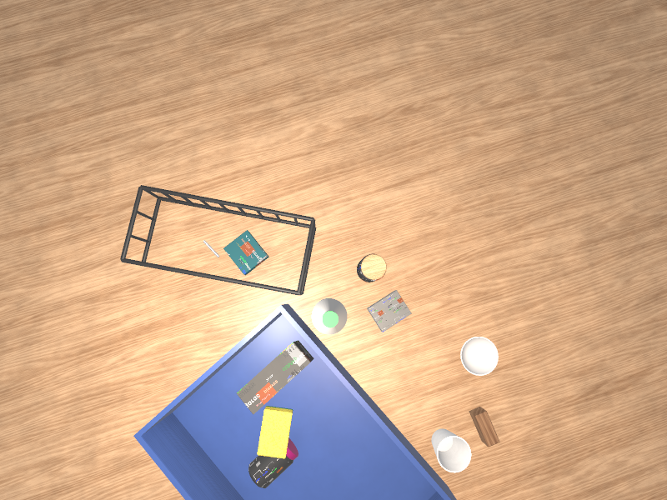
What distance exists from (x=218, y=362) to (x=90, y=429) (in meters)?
0.433

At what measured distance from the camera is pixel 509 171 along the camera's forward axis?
1065 millimetres

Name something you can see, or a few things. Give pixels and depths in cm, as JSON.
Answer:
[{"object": "cup", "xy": [451, 451], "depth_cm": 95.7}, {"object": "jar", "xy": [271, 467], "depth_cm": 89.2}, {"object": "bottle", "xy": [329, 316], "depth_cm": 70.8}]

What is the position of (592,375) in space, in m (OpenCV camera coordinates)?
(0.668, 0.324, 1.003)

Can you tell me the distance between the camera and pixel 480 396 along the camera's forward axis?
3.247 feet

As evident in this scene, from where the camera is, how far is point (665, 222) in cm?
105.8

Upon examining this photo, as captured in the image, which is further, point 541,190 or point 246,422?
point 541,190

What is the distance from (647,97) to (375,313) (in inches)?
38.95

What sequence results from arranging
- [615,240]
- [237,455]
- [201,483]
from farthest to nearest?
1. [615,240]
2. [237,455]
3. [201,483]

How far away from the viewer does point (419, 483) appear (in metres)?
0.958

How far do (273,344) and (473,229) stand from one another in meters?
0.608

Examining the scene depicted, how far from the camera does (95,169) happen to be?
1038 millimetres

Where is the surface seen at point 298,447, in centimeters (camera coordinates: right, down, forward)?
(-8.8, 49.0, 96.1)

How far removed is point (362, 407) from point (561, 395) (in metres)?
0.513

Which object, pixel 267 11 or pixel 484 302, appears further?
pixel 267 11

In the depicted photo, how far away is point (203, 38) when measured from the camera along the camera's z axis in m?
1.091

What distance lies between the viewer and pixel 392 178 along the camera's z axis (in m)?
1.054

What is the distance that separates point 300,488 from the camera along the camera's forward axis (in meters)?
0.950
